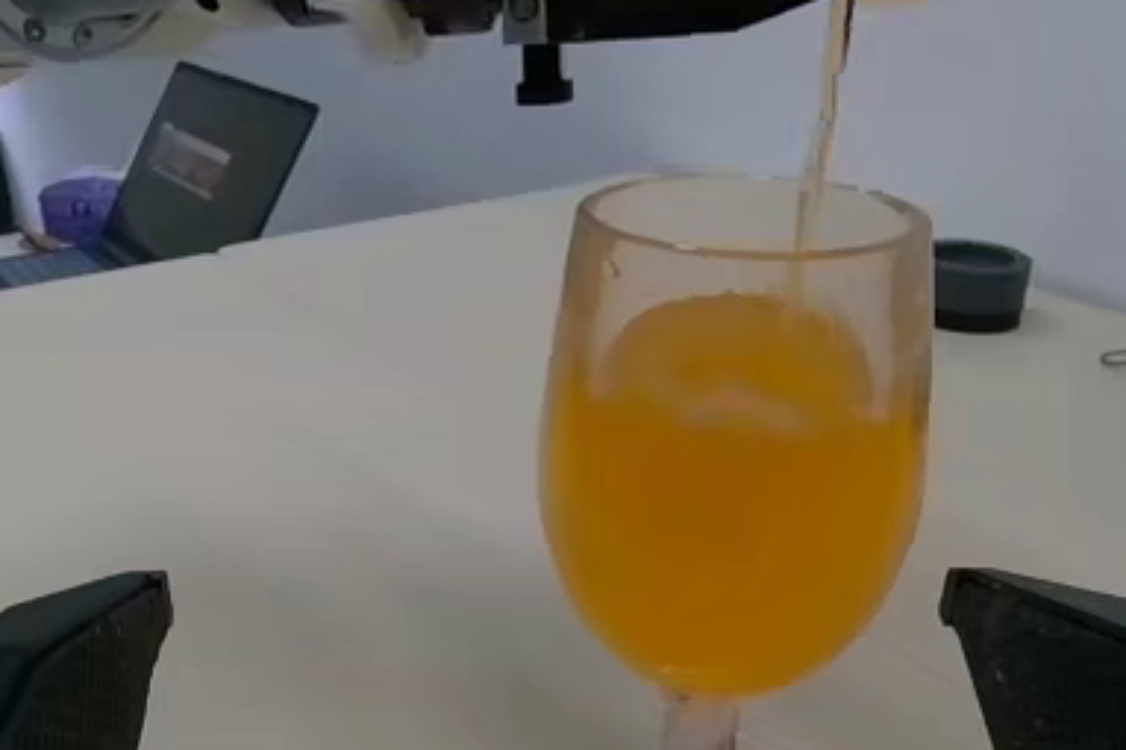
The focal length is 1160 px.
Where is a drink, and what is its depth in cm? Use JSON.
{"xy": [727, 460], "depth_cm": 19.2}
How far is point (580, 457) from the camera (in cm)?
20.7
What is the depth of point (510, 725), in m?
0.347
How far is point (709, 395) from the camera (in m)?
0.189
